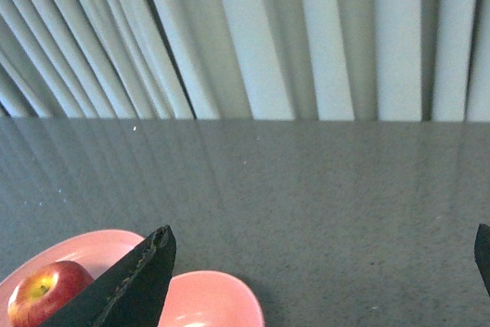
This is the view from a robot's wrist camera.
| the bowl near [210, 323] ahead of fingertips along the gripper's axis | 0.14 m. |
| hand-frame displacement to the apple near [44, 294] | Left 0.24 m / down 0.22 m / forward 0.16 m. |
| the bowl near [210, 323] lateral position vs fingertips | Left 0.08 m. |
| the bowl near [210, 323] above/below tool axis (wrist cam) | Down 0.25 m. |
